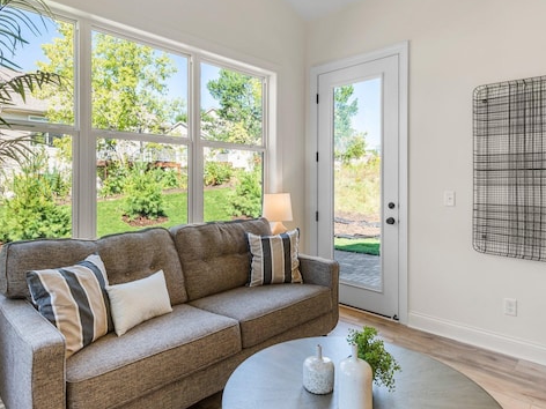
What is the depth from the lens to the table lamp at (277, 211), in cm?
338.1
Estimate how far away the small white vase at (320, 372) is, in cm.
138.0
